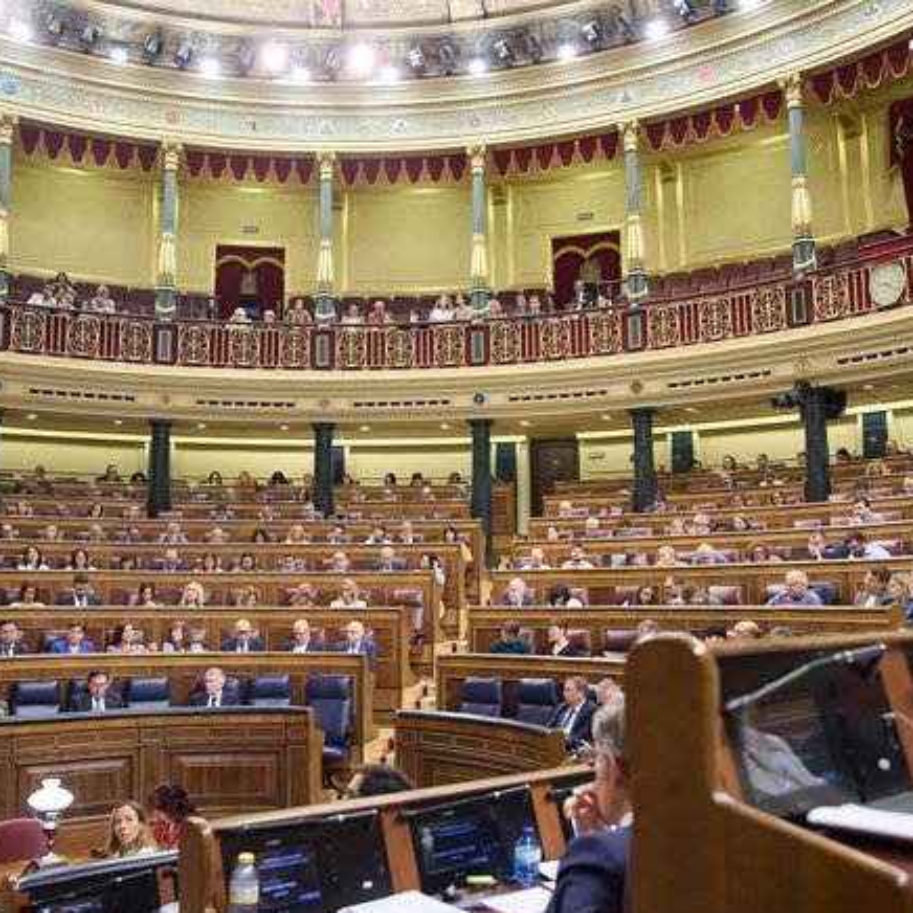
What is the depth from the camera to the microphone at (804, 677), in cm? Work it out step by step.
Opposite edges: (728, 702), (881, 659)
Actual span parallel to the image plane ≈ 25.8 cm
Span in the image = √((881 − 728)² + (702 − 659)²) = 159 px
Focal length ≈ 960 px
Distance from the camera = focal length × actual span ÷ span in the image = 960 × 25.8 ÷ 159 = 155.8 cm
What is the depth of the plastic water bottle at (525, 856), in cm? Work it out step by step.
Opposite edges: (527, 827), (527, 886)
Actual span parallel to the image plane ≈ 16.8 cm
Span in the image = 886 − 827 = 59 px
Distance from the camera = focal length × actual span ÷ span in the image = 960 × 16.8 ÷ 59 = 273.4 cm
